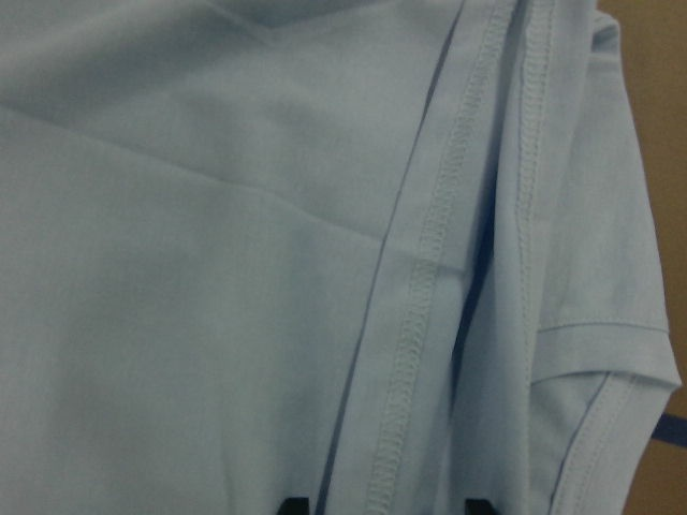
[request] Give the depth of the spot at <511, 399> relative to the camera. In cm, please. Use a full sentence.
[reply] The distance from the camera to the spot at <511, 399> is 15.6 centimetres.
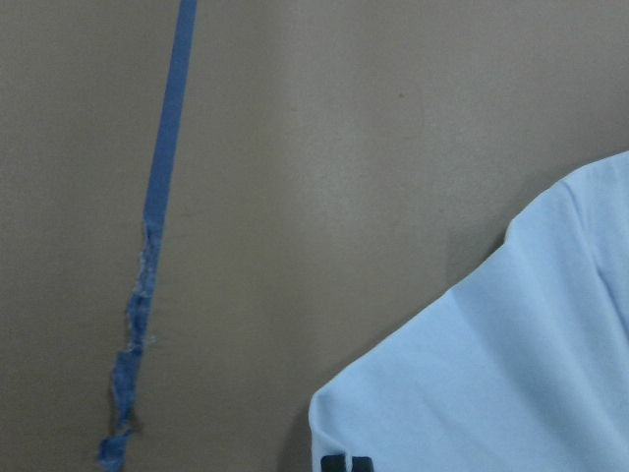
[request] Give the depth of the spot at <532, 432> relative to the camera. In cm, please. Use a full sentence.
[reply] The distance from the camera to the spot at <532, 432> is 18.8 centimetres.
